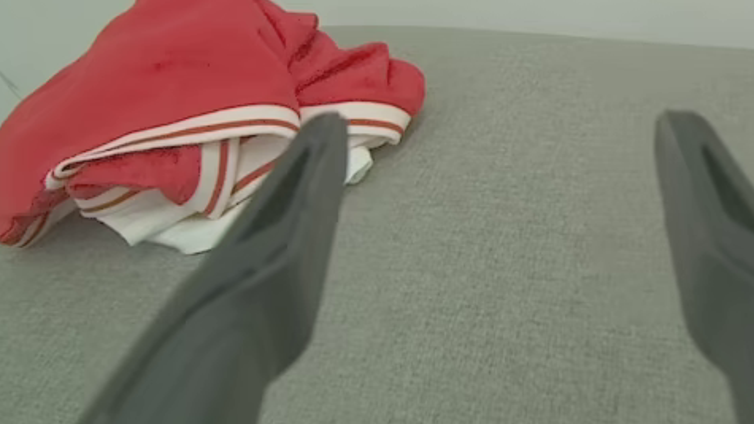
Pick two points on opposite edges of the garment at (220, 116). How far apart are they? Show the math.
Real size ≈ 20.2 cm
Edge pixels: (14, 109), (413, 124)
Apparent size = √((413 − 14)² + (124 − 109)²) = 399 px
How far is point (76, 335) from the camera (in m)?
0.307
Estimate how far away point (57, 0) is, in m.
0.857
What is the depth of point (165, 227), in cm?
34.2
